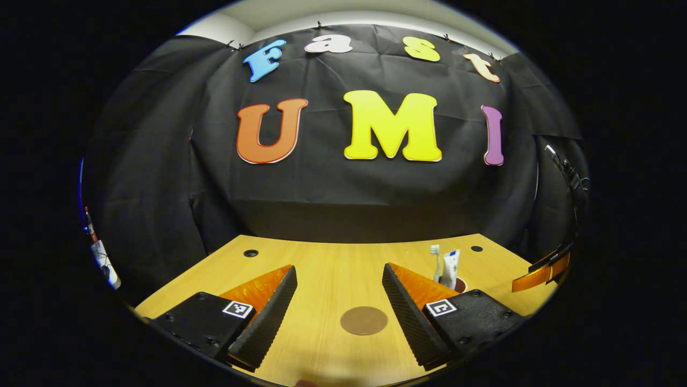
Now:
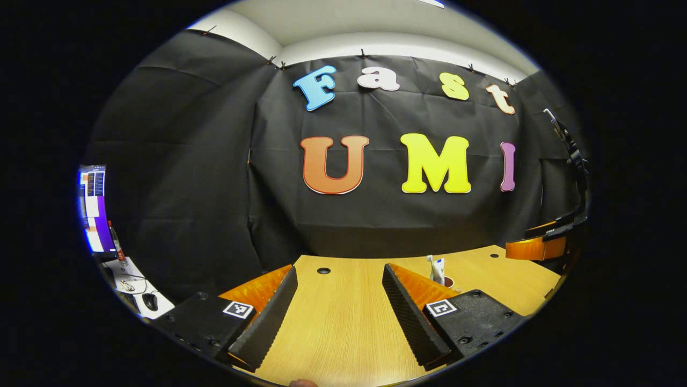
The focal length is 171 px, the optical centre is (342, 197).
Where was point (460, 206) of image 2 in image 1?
[426, 179]
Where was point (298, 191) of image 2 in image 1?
[231, 163]
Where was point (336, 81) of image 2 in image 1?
[284, 52]
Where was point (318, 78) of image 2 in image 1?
[266, 52]
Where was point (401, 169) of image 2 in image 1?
[344, 131]
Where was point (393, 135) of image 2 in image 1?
[336, 94]
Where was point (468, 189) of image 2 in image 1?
[437, 157]
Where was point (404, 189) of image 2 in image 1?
[348, 154]
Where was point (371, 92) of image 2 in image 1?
[318, 56]
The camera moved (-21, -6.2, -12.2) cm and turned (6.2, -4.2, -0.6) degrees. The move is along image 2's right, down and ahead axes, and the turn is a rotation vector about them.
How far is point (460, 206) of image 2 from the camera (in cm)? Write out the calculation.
Match in image 1: (426, 179)
Lens distortion: too large to triangulate
Estimated depth ≈ 67.2 cm
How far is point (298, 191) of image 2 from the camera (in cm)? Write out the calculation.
Match in image 1: (231, 163)
Lens distortion: too large to triangulate
Estimated depth ≈ 75.5 cm
